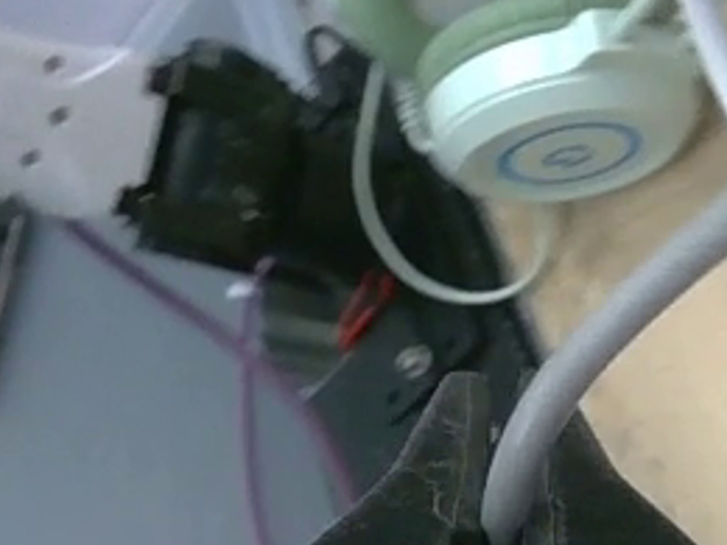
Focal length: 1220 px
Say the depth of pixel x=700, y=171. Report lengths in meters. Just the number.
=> 0.451
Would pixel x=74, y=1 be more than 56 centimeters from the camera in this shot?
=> yep
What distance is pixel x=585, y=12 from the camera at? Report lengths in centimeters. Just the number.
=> 38.7
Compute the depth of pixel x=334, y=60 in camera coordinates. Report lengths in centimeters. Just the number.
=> 62.9
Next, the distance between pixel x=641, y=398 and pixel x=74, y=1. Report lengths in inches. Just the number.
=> 20.3
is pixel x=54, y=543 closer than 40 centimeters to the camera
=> nope
